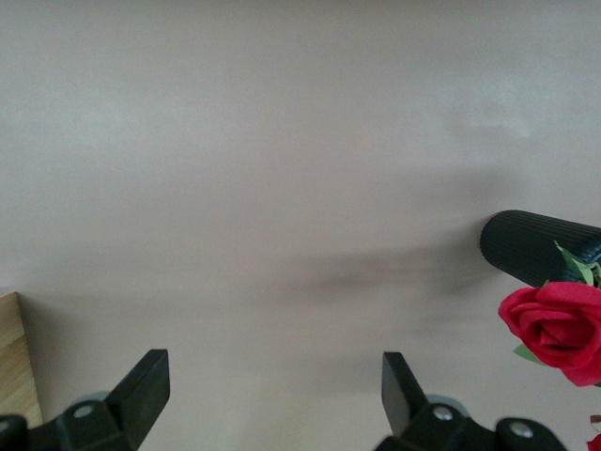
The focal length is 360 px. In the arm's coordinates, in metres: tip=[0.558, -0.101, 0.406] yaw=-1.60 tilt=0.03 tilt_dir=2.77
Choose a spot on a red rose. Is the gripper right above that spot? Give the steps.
Red rose: at (553, 323)
Going straight down, the gripper lands at: (296, 227)
Offset right in the picture: about 0.171 m
Offset up in the picture: about -0.013 m
Picture right, in the arm's axes = (cos(yaw), sin(yaw)) = (cos(-1.60), sin(-1.60)) = (-0.029, -1.000)
Picture up, in the arm's axes = (-sin(yaw), cos(yaw)) = (1.000, -0.029)
Move = offset right * picture right + offset up * picture up = 0.171 * (-0.029, -1.000) + (-0.013) * (1.000, -0.029) = (-0.018, -0.171) m
Target = tip + move = (0.558, -0.101) + (-0.018, -0.171) = (0.540, -0.272) m
Length of the move = sqrt((-0.018)^2 + (-0.171)^2) = 0.172 m
Lined up (within 0.02 m)? 0.172 >= 0.02, so no
